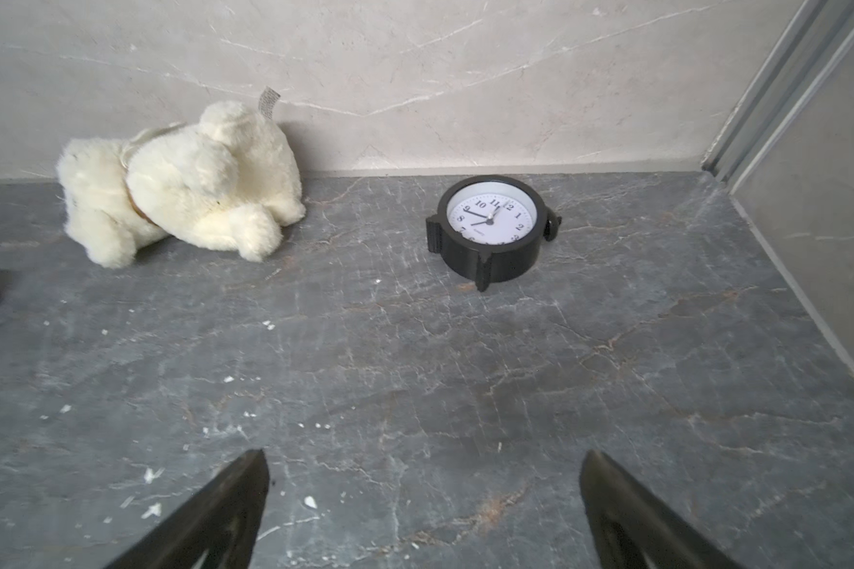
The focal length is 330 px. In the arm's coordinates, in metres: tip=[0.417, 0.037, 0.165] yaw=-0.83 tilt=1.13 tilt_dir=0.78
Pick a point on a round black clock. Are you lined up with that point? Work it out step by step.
Round black clock: pixel (489, 230)
Where the gripper would land if lowered vertically: (448, 515)
Offset right in the picture ≈ 0.045 m
Offset up in the picture ≈ 0.197 m
Picture right, in the arm's axes = (cos(yaw), sin(yaw)) = (cos(-0.83), sin(-0.83)) = (0.675, -0.738)
Picture up, in the arm's axes = (-sin(yaw), cos(yaw)) = (0.738, 0.675)
Move = offset right × picture right + offset up × picture up = 0.045 × (0.675, -0.738) + 0.197 × (0.738, 0.675) = (0.176, 0.100) m
New position = tip + move = (0.417, 0.037) + (0.176, 0.100) = (0.593, 0.137) m
Length of the move = √(0.176² + 0.100²) = 0.202 m
Lined up (within 0.02 m)? 0.202 ≥ 0.02, so no
